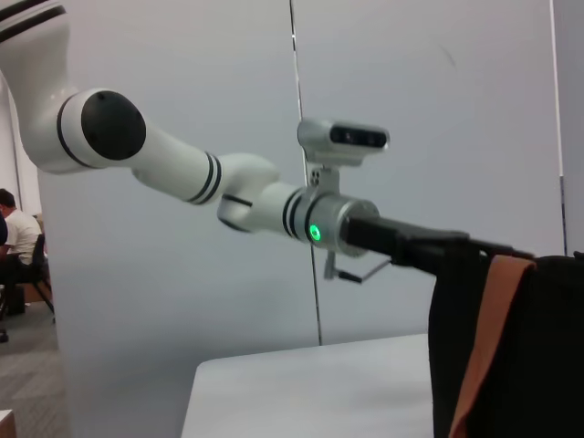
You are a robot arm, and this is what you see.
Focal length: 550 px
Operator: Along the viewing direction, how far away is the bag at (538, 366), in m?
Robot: 0.308 m
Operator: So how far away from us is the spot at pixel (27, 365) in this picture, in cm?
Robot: 301.0 cm
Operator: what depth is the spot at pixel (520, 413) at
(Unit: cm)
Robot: 31.1 cm
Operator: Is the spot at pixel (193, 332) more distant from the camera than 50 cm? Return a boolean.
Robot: true
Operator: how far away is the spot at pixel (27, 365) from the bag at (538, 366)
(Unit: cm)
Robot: 321.5 cm
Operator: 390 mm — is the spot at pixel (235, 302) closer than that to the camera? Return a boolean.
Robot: false
